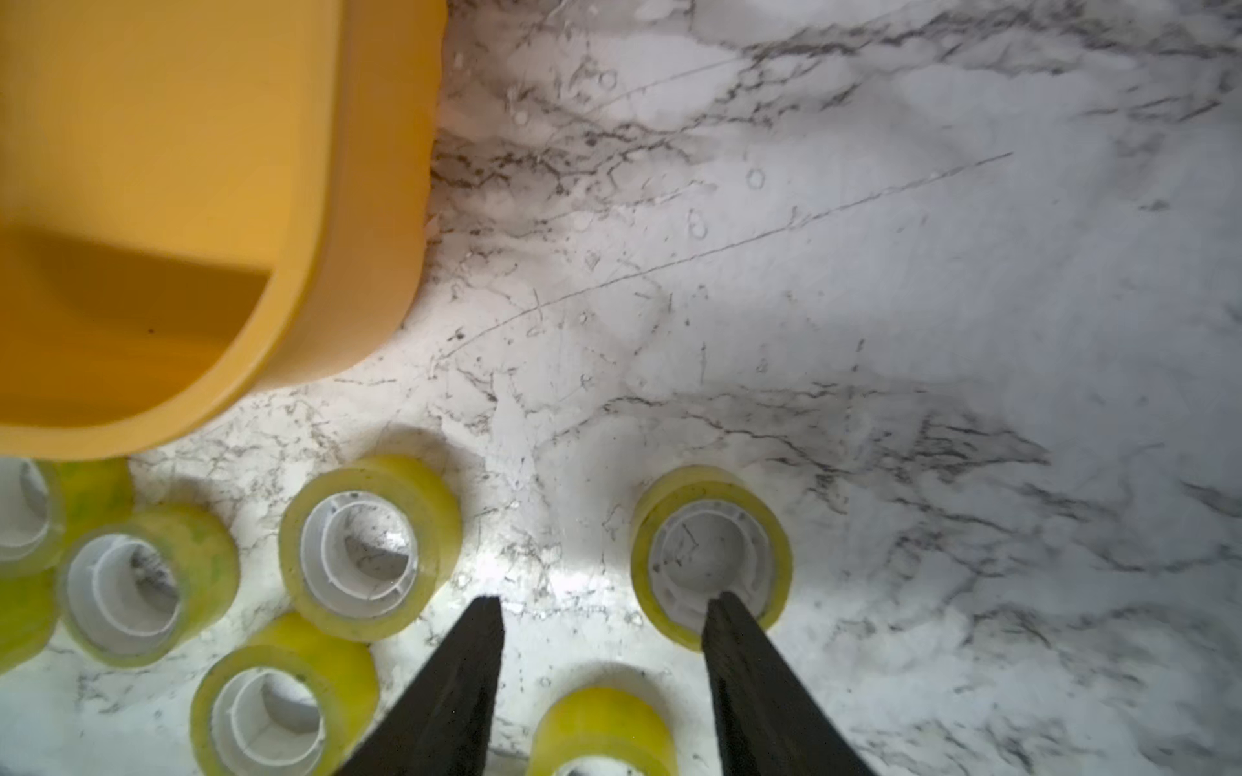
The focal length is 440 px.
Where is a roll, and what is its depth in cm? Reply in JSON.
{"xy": [372, 518], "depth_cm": 14.5}
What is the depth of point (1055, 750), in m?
0.14
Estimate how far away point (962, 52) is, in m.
0.13
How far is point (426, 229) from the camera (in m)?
0.14
